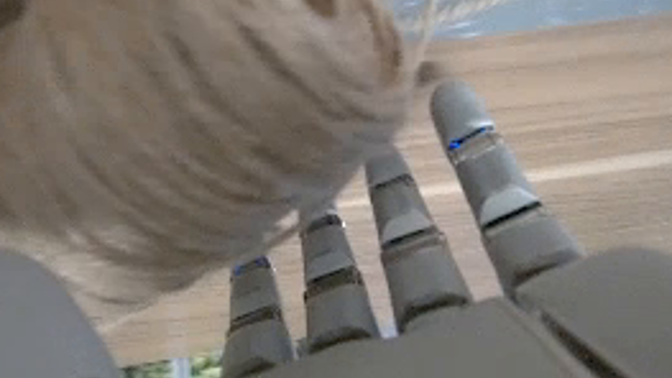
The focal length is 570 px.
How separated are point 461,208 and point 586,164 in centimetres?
5.8

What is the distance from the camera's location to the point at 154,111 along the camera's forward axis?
8.7 centimetres

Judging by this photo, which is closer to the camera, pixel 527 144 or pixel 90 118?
pixel 90 118

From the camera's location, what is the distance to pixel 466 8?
0.18 m

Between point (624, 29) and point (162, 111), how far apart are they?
179 millimetres

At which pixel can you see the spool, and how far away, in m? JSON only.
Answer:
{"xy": [187, 70], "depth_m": 0.085}

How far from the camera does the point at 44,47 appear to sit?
8.8cm

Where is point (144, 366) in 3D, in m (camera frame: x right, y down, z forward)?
(-0.130, 0.110, 0.365)

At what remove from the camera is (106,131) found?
0.09 metres

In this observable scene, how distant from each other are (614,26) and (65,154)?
0.611 feet

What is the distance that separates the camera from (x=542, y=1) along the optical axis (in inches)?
7.41

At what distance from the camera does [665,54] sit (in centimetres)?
23.1

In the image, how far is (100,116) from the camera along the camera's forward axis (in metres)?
0.09

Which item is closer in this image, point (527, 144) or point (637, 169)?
point (527, 144)

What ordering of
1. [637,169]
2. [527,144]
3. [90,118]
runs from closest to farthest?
1. [90,118]
2. [527,144]
3. [637,169]

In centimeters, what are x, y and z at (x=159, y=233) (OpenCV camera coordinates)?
(-3.2, 0.7, 9.8)

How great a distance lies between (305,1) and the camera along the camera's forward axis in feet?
0.30

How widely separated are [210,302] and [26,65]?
0.783 ft
